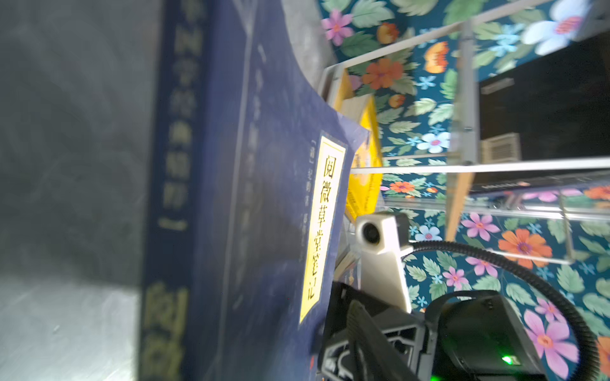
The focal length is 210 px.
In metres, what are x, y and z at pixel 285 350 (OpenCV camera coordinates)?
(-0.002, 0.046, 0.066)

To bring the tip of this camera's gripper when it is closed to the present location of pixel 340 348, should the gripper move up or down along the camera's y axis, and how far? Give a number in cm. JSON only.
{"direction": "down", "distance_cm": 4.7}

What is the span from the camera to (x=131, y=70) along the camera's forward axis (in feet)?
0.482

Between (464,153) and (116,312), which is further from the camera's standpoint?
(464,153)

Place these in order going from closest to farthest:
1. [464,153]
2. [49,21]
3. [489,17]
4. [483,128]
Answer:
[49,21]
[464,153]
[483,128]
[489,17]

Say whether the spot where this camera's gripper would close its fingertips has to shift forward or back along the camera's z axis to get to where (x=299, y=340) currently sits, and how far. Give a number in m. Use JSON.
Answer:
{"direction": "back", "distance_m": 0.024}

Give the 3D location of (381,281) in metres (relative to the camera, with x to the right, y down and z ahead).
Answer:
(0.091, 0.084, 0.217)

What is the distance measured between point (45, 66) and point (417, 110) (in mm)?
627

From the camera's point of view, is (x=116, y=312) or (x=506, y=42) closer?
(x=116, y=312)

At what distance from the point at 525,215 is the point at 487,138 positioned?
2.420ft

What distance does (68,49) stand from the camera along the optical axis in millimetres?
121

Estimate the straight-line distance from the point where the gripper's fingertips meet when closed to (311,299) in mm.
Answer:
32

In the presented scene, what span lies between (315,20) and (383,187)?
0.678m

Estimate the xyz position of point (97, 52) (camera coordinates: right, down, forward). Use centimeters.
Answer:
(-12.1, -8.2, 13.2)

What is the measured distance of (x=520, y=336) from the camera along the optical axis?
175 millimetres

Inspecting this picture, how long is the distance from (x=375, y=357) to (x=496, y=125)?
305mm

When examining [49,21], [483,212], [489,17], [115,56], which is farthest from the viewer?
[483,212]

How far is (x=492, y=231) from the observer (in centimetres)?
75.5

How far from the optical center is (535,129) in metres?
0.222

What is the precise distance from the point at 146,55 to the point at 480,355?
351 millimetres

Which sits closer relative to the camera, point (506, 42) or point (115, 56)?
point (115, 56)

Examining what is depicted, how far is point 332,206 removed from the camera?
5.58 inches

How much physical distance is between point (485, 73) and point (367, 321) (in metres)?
0.561

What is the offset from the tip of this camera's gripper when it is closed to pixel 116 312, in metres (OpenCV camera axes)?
(-0.119, 0.025, 0.050)

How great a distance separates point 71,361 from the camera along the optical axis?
126 millimetres

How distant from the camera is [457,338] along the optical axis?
19.5 cm

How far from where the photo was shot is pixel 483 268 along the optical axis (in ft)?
2.380
